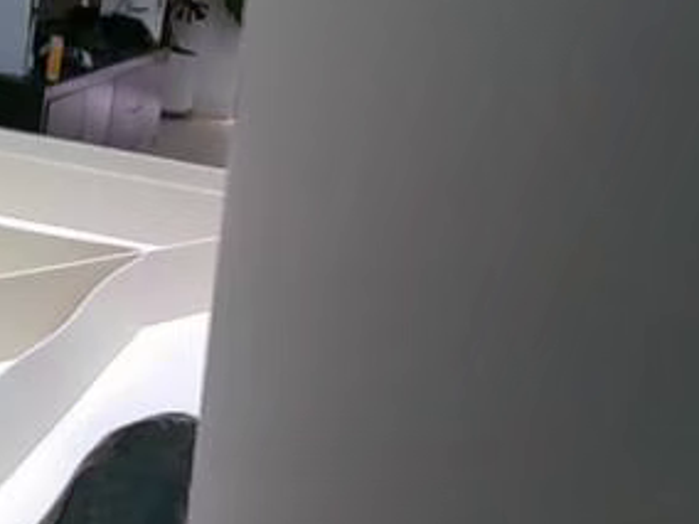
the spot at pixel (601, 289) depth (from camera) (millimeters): 54
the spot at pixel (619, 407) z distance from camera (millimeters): 55
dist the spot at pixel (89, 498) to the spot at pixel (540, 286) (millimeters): 36
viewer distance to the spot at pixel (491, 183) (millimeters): 54
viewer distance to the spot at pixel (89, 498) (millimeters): 69
